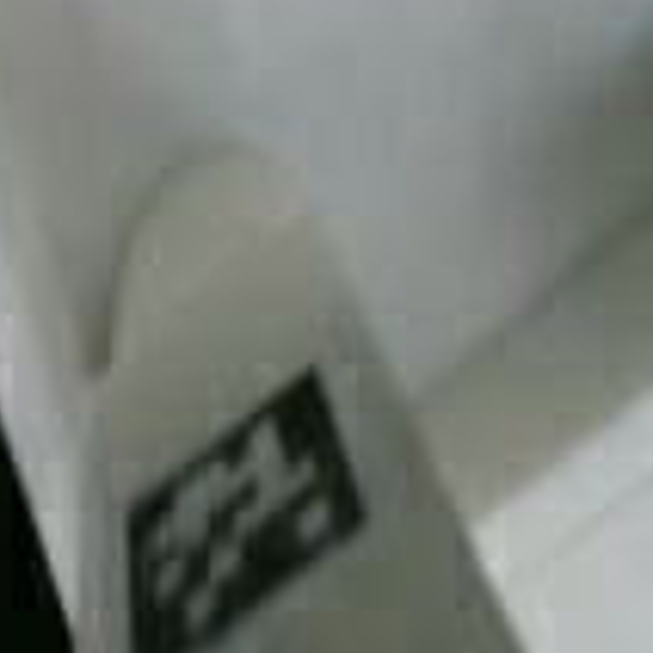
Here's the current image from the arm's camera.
Q1. Determine whether the point at [323, 575] is located at a distance greater than 0.15m from the camera. Answer yes or no.
A1. no

Q2. Determine whether the panel located at [446, 33] is located at a distance greater than 0.08m from the camera. Answer yes or no.
A2. yes

Q3. Determine whether the point at [637, 274] is located at a distance greater than 0.3m from the camera. Answer yes or no.
A3. no

Q4. Determine whether the point at [526, 304] is located at a distance greater than 0.08m from the camera. Answer yes or no.
A4. yes

Q5. Determine whether the point at [187, 341] is located at a distance greater than 0.2m from the camera. Answer yes or no.
A5. no

